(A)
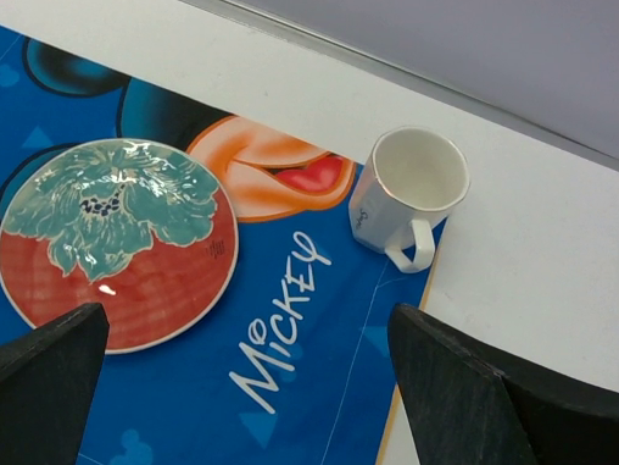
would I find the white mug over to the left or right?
right
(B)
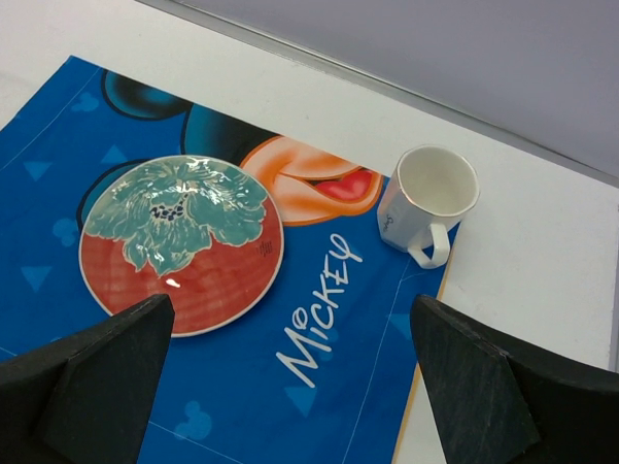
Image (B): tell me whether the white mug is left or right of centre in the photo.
right
